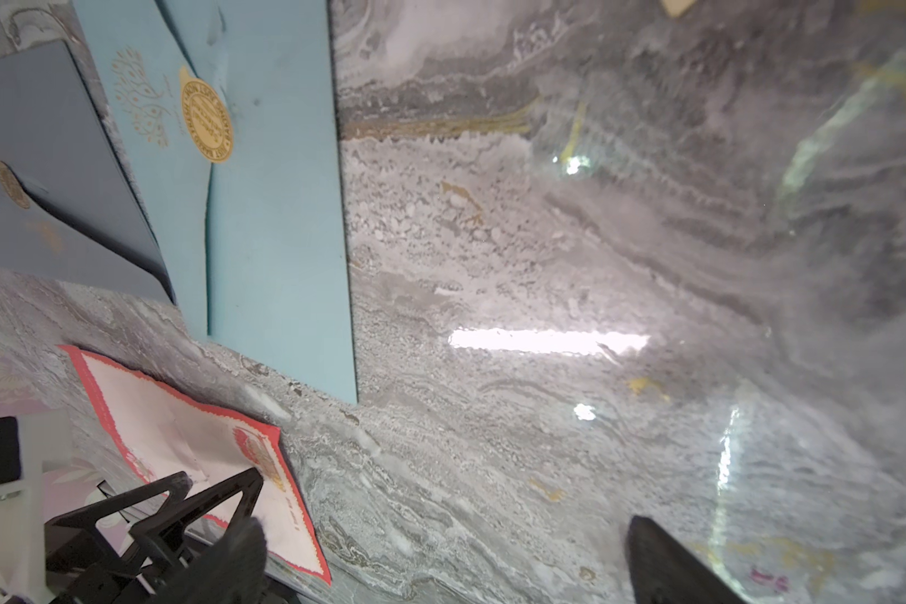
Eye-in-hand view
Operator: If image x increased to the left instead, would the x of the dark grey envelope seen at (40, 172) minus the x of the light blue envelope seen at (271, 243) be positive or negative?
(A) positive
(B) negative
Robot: A
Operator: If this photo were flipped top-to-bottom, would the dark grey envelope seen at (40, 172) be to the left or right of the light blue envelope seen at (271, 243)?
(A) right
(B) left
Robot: B
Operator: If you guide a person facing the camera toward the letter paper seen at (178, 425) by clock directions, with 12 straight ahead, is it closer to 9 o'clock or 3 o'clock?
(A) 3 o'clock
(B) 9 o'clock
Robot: A
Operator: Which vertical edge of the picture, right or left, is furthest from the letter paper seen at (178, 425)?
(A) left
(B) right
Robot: B
